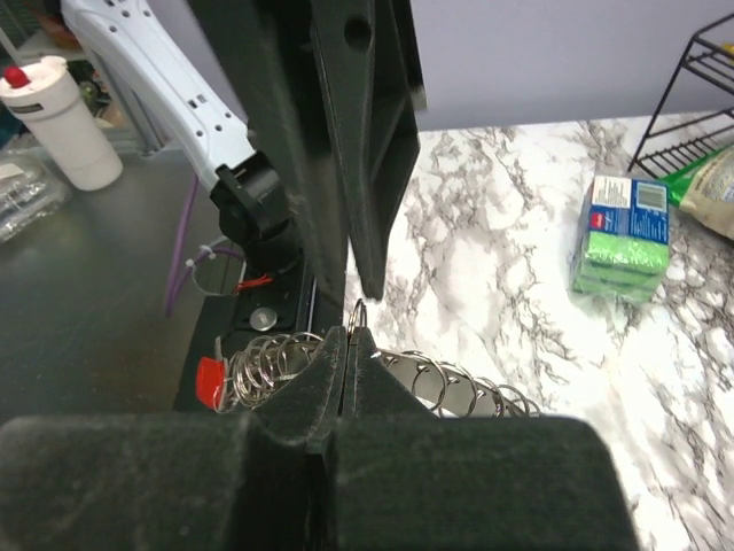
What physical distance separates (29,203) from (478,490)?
0.778 metres

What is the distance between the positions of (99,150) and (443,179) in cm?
49.7

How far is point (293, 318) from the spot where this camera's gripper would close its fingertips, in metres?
0.346

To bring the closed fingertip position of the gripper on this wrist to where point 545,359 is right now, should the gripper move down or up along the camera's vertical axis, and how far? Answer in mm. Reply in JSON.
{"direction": "down", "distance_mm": 60}

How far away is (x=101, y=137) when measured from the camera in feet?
2.126

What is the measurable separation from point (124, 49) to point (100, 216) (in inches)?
12.54

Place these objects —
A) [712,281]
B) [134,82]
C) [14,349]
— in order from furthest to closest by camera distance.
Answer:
[14,349] > [712,281] > [134,82]

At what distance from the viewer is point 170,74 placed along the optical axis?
40.7 cm

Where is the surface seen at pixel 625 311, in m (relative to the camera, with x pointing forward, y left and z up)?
(0.459, -0.263, -0.035)

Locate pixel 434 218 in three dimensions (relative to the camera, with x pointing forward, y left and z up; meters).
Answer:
(0.571, -0.081, 0.075)

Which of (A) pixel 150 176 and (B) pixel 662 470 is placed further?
(A) pixel 150 176

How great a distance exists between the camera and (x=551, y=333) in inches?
17.79

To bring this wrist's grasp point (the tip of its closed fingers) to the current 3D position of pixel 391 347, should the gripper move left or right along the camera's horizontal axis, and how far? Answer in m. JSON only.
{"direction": "right", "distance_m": 0.028}

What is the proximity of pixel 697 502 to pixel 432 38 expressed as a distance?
59.4cm

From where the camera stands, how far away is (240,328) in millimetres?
487

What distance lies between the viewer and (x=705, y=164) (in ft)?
1.540

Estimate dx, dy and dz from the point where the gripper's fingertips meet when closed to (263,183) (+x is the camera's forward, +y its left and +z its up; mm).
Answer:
(277, 95, 109)

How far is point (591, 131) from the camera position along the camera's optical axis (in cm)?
64.9

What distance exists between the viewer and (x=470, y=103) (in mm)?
687

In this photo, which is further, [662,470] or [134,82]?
[134,82]

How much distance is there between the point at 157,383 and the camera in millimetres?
459

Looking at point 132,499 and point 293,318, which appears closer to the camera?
point 132,499

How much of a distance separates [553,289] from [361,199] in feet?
1.296

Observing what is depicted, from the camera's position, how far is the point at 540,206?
56.4cm

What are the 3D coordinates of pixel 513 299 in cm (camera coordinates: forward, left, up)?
(48.2, -15.3, -2.3)

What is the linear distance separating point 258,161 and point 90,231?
0.341 metres

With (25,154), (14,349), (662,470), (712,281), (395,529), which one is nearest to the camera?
(395,529)
